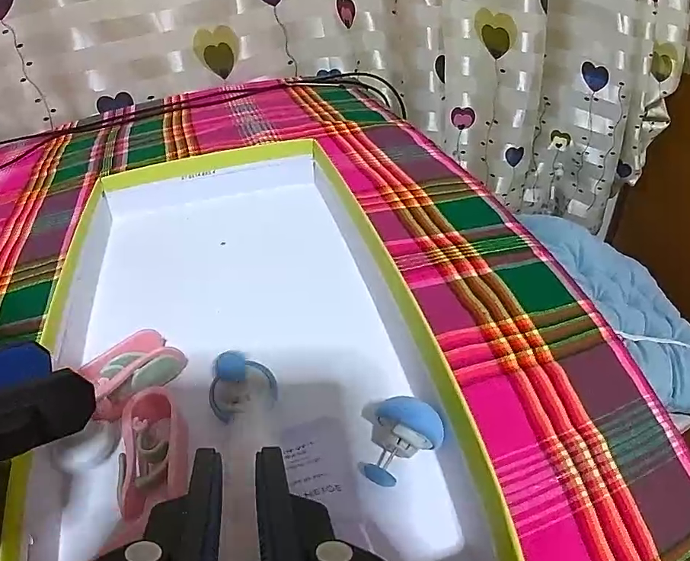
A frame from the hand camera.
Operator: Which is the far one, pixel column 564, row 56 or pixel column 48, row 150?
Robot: Pixel column 564, row 56 is further away.
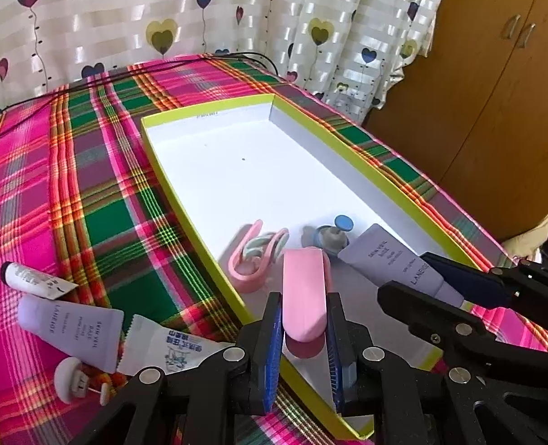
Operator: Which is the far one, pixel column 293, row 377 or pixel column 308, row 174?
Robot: Pixel column 308, row 174 is further away.
